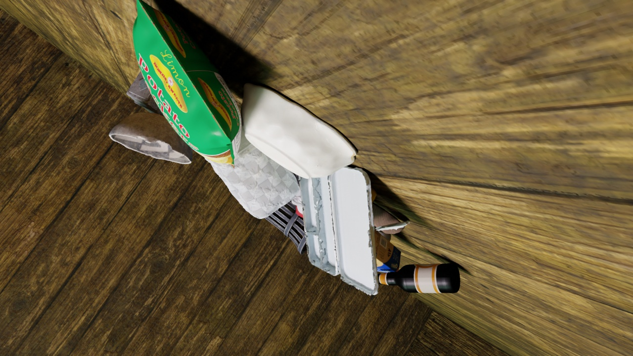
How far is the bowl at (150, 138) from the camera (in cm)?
99.4
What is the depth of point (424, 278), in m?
0.927
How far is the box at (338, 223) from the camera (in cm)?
74.6
